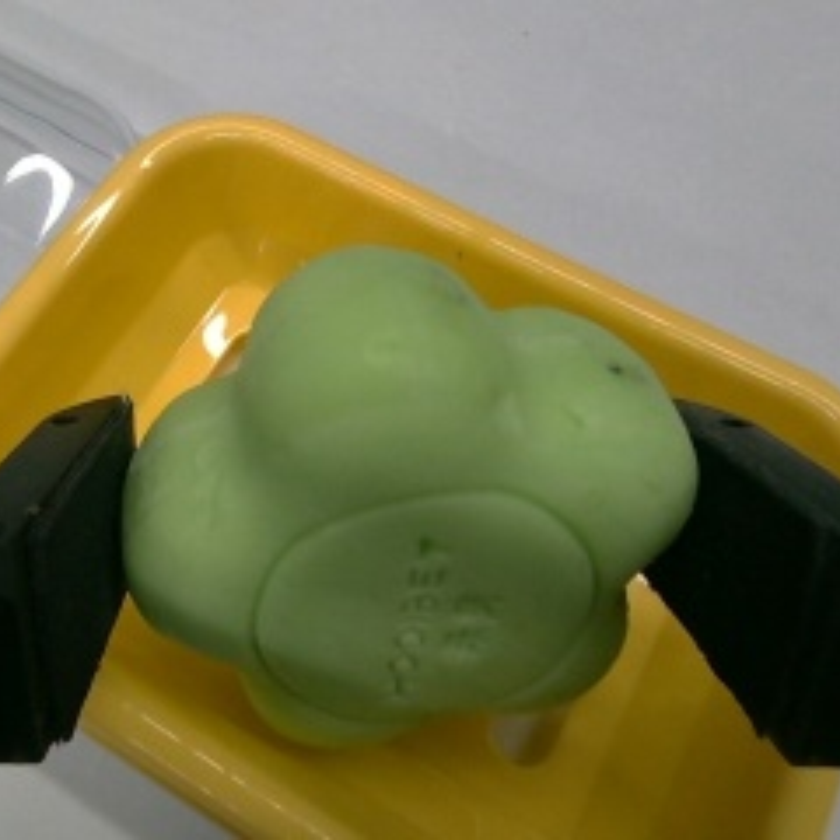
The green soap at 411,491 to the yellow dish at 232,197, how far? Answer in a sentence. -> The distance separating the green soap at 411,491 and the yellow dish at 232,197 is roughly 0.083 m.
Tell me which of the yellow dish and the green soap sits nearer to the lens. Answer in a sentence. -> Of the yellow dish and the green soap, the camera is closer to the green soap.
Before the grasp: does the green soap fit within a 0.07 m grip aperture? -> yes
